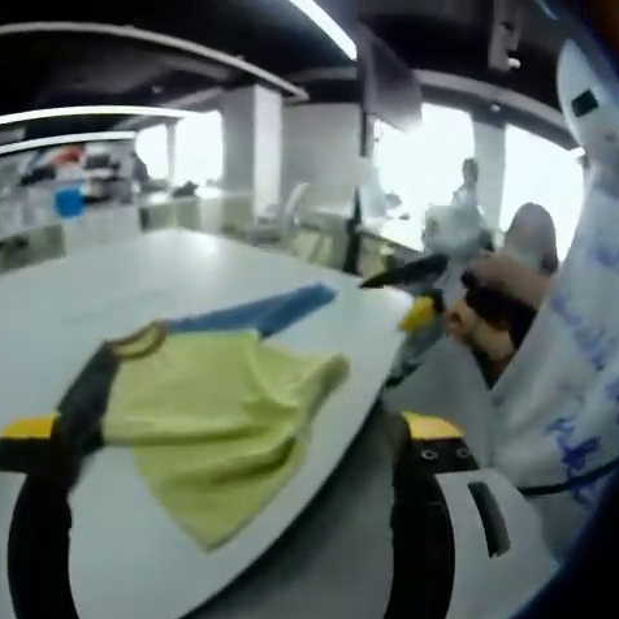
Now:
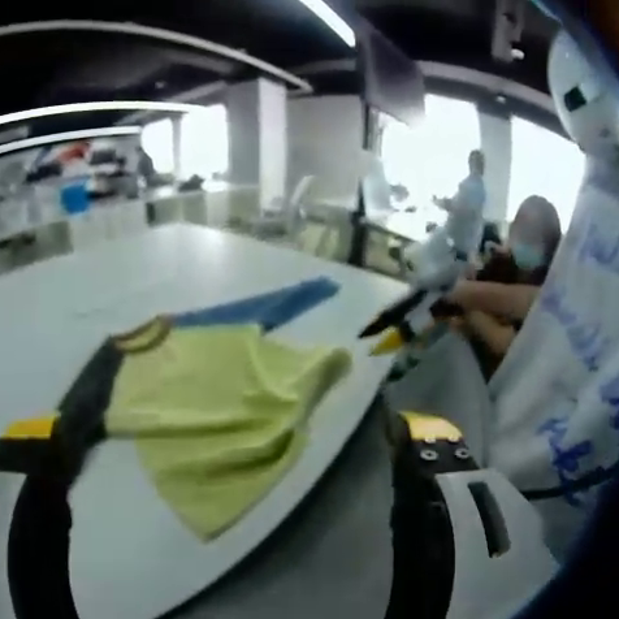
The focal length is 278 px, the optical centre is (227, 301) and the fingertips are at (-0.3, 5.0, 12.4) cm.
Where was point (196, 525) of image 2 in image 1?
[198, 533]
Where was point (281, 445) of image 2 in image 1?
[283, 452]
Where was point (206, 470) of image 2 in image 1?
[207, 477]
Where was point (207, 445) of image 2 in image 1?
[208, 452]
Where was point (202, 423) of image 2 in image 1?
[201, 430]
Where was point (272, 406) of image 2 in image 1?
[273, 413]
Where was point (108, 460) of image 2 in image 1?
[105, 469]
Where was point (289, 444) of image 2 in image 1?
[291, 451]
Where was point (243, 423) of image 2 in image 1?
[242, 430]
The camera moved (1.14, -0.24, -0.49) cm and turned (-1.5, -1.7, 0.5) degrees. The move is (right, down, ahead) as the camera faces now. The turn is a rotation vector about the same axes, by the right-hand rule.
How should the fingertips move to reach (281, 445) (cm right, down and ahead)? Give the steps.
Match in image 1: (283, 452)
Lens distortion: too large to triangulate
Estimated depth ≈ 29.1 cm
Right of the camera ≈ 6.4 cm
Down from the camera ≈ 16.9 cm
From the fingertips = (right, down, depth) − fingertips = (6.4, 16.9, 29.1) − (-0.3, 5.0, 12.4) = (6.7, 11.9, 16.7) cm
If I closed now, would that point be between the fingertips? no
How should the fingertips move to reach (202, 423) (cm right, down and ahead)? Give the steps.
Match in image 1: (201, 430)
Lens distortion: small
With the camera's turn undone = (201, 430) rotated by (1.5, 1.7, -0.5) degrees = (211, 421)
Disparity in x = 211 − 202 = 9 px, too small to triangulate
Estimated depth ≈ 32.6 cm
Right of the camera ≈ -3.2 cm
Down from the camera ≈ 15.4 cm
From the fingertips = (right, down, depth) − fingertips = (-3.2, 15.4, 32.6) − (-0.3, 5.0, 12.4) = (-2.9, 10.4, 20.2) cm
If I closed now, would that point be between the fingertips? no
